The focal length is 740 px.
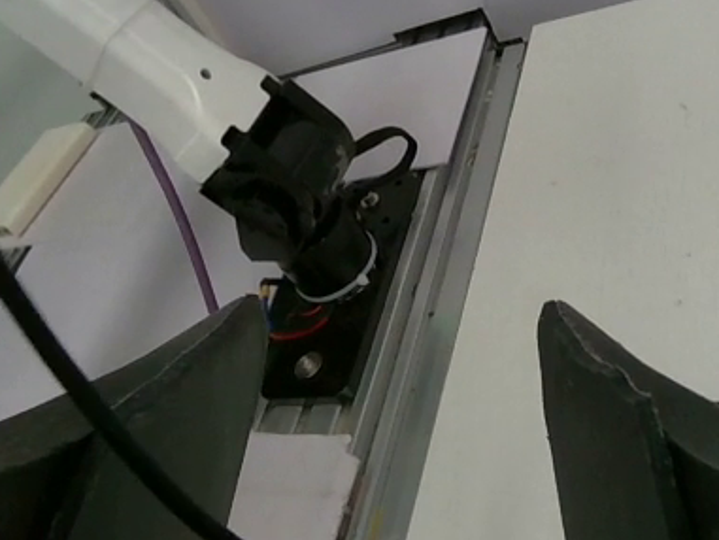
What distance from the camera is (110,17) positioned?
38.8cm

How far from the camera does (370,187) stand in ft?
1.883

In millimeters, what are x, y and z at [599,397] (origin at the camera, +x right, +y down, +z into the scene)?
(32, 17, 96)

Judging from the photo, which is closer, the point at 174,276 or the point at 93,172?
the point at 174,276

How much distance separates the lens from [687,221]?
0.425m

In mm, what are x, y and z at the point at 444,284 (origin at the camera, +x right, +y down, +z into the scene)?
(59, 9, 505)

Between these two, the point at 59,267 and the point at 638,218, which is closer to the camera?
the point at 638,218

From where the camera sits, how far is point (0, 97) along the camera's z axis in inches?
95.15

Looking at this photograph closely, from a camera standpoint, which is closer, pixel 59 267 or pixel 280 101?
pixel 280 101

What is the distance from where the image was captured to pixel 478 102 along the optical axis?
2.054 feet

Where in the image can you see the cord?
(40, 335)

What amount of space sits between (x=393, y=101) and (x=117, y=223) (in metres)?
0.317

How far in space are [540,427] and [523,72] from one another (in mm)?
337

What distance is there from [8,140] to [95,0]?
2.266 metres

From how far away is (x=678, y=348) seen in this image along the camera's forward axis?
1.235 ft

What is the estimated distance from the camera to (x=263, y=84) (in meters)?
0.436

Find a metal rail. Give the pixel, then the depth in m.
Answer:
(438, 246), 0.532 m

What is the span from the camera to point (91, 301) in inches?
27.92

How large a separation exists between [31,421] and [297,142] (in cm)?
36.0
